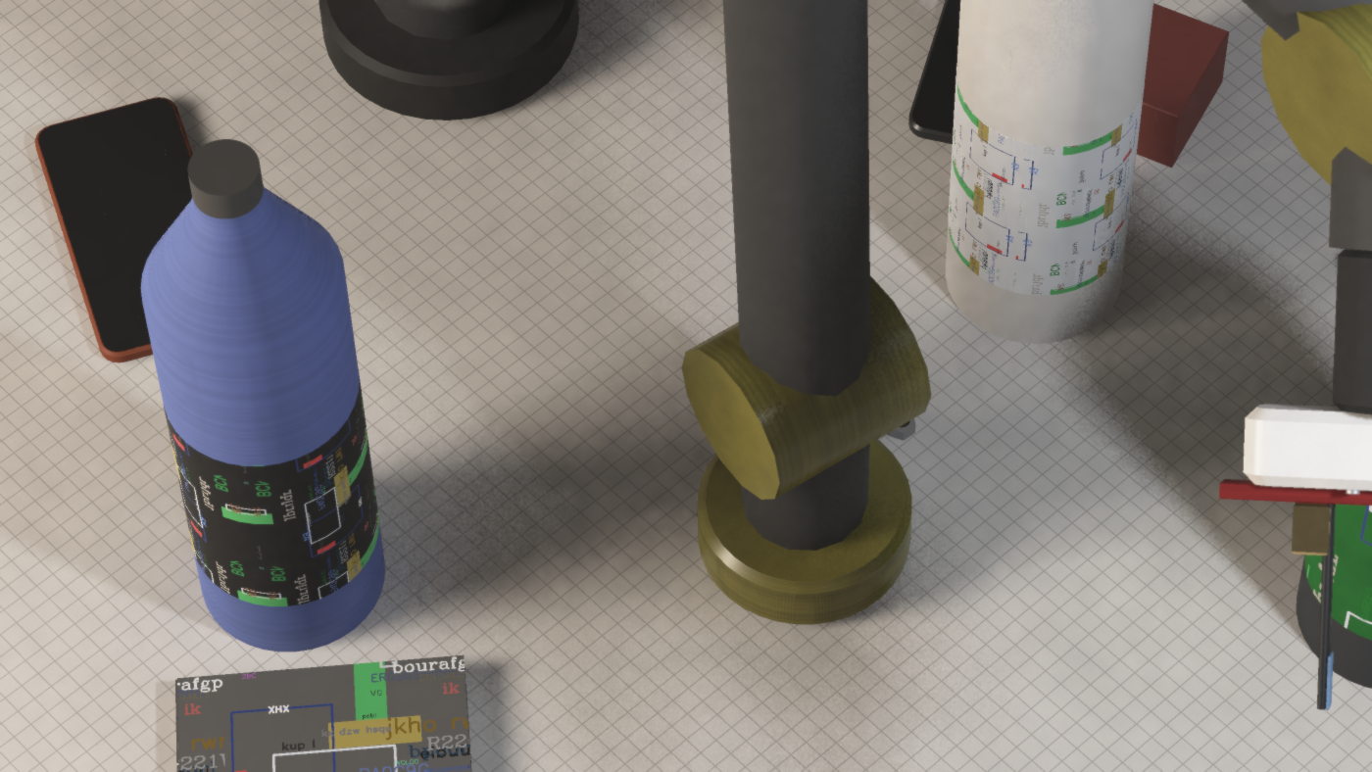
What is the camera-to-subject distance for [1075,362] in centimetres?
205.6

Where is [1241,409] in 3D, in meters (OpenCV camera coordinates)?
(0.270, 0.011, 2.038)

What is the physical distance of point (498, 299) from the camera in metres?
2.084

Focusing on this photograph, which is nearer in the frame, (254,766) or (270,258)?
(270,258)

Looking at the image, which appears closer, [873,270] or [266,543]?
[266,543]

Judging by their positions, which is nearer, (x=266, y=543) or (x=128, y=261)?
(x=266, y=543)

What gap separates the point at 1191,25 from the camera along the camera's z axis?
2.125m

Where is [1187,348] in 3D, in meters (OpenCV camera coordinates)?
(0.247, -0.019, 2.060)

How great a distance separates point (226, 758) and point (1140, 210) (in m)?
0.545

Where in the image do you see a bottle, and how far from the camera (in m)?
(265,409), 1.806 m

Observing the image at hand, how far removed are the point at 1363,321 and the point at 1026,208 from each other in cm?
48.2

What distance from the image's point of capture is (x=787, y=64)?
1.679 metres

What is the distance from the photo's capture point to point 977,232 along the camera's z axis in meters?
2.012

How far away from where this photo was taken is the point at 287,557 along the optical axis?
190.1 centimetres

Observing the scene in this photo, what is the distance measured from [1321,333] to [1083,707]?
0.250 m

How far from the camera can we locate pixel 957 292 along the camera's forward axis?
2068 mm

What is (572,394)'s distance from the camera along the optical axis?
2050mm

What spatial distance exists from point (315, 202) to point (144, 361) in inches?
4.99
